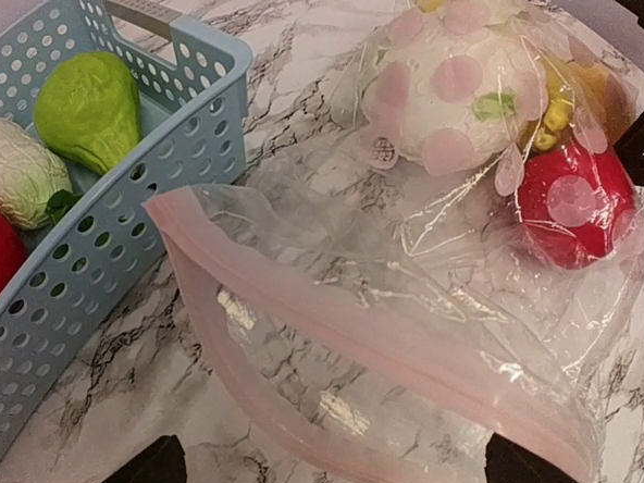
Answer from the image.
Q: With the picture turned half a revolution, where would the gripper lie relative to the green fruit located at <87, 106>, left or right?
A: Left.
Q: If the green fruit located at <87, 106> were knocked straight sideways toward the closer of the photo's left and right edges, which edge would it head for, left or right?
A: Left.
